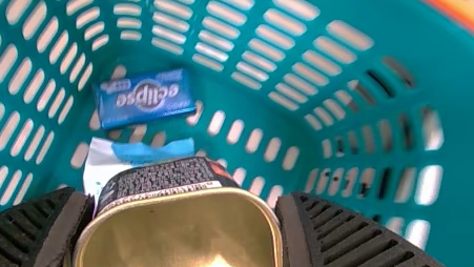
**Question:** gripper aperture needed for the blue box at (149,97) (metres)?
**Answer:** approximately 0.04 m

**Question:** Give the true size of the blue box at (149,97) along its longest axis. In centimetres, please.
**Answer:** approximately 7 cm

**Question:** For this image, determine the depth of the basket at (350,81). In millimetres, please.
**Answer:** approximately 260 mm

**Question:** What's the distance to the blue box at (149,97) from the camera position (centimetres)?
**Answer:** approximately 32 cm

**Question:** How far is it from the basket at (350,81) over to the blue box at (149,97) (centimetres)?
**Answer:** approximately 15 cm

